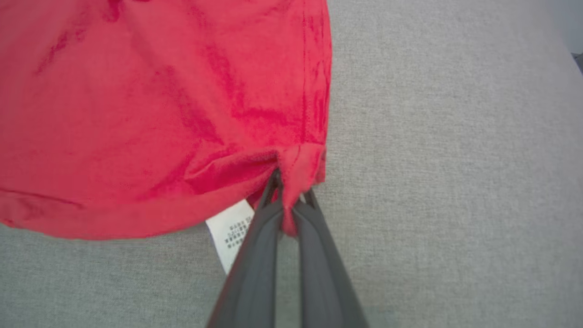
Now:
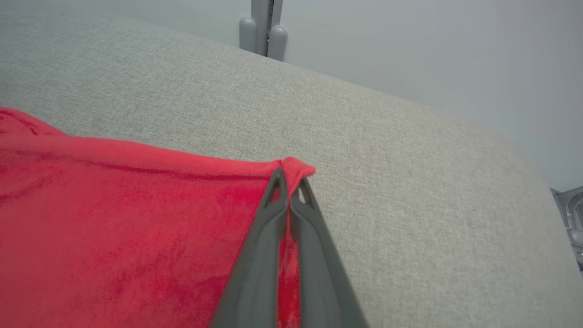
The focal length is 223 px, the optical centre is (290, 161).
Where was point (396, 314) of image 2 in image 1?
[402, 71]
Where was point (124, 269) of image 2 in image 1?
[203, 57]
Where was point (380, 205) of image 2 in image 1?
[380, 12]
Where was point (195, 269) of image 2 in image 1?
[250, 48]
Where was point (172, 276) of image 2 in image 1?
[236, 55]
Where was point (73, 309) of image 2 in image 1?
[177, 80]
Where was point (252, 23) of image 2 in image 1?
out of view
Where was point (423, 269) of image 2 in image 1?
[421, 46]
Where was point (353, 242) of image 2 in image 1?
[361, 34]
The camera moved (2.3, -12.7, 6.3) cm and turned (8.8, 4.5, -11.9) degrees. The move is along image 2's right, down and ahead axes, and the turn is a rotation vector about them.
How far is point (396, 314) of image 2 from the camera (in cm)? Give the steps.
Match in image 1: (402, 71)
Lens distortion: small
Corrected for the turn = (402, 71) rotated by (-8.8, -4.5, 11.9) degrees = (388, 132)
Disparity in y = 132 - 314 = -182 px
Pixels from centre = 132 - 161 = -29 px
Depth = (focal length × move down - pixels from centre × move ahead) / disparity = (223 × (-12.7) - (-29) × 6.3) / (-182) = (-2832.1 - (-182.7)) / (-182) = -2649.4 / (-182) = 14.6 cm
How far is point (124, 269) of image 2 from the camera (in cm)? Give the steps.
Match in image 1: (203, 57)
Lens distortion: small
Corrected for the turn = (203, 57) rotated by (-8.8, -4.5, 11.9) degrees = (208, 77)
Disparity in y = 77 - 269 = -192 px
Pixels from centre = 77 - 161 = -84 px
Depth = (focal length × move down - pixels from centre × move ahead) / disparity = (223 × (-12.7) - (-84) × 6.3) / (-192) = (-2832.1 - (-529.2)) / (-192) = -2302.9 / (-192) = 12.0 cm
